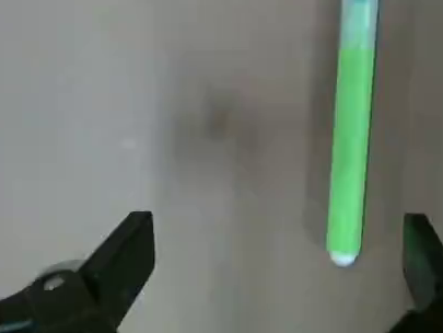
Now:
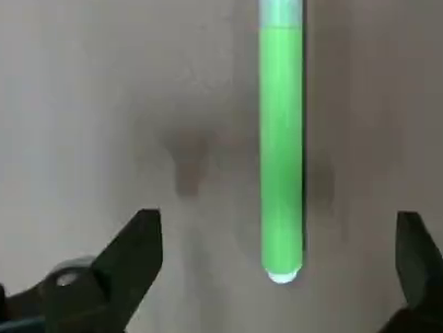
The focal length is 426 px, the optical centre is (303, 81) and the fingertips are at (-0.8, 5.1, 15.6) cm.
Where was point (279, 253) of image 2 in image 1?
[342, 237]
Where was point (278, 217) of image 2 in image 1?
[342, 206]
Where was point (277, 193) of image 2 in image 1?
[343, 185]
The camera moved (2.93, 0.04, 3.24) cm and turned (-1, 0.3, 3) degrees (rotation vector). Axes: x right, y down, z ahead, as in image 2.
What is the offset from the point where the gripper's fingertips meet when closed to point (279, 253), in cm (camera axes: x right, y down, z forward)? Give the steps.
Same point in image 1: (342, 237)
Lens distortion: small
Without the rotation = (342, 237) rotated by (1, -0.3, -3) degrees = (347, 226)
Disparity in x = 347 - 279 = 68 px
Pixels from centre = 347 - 303 = 44 px
Depth = (focal length * move right - pixels from centre * move ahead) / disparity = (426 * 2.93 - 44 * 3.24) / 68 = (1248.18 - 142.56) / 68 = 1105.62 / 68 = 16.3 cm
Right of the camera = (x - centre x) * depth / focal length = (279 - 303) * 16.3 / 426 = -0.9 cm
Down from the camera = (y - centre y) * depth / focal length = (253 - 81) * 16.3 / 426 = 6.6 cm
From the fingertips = (right, down, depth) - fingertips = (-0.9, 6.6, 16.3) - (-0.8, 5.1, 15.6) = (-0.1, 1.5, 0.7) cm
Is that point where the fingertips would close? maybe
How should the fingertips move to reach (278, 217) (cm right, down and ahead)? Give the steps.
Same point in image 1: (342, 206)
Lens distortion: small
Without the rotation = (342, 206) rotated by (1, -0.3, -3) degrees = (346, 196)
Disparity in x = 346 - 278 = 68 px
Pixels from centre = 346 - 303 = 43 px
Depth = (focal length * move right - pixels from centre * move ahead) / disparity = (426 * 2.93 - 43 * 3.24) / 68 = (1248.18 - 139.32) / 68 = 1108.86 / 68 = 16.3 cm
Right of the camera = (x - centre x) * depth / focal length = (278 - 303) * 16.3 / 426 = -1.0 cm
Down from the camera = (y - centre y) * depth / focal length = (217 - 81) * 16.3 / 426 = 5.2 cm
From the fingertips = (right, down, depth) - fingertips = (-1.0, 5.2, 16.3) - (-0.8, 5.1, 15.6) = (-0.2, 0.1, 0.7) cm
Is that point where the fingertips would close? maybe
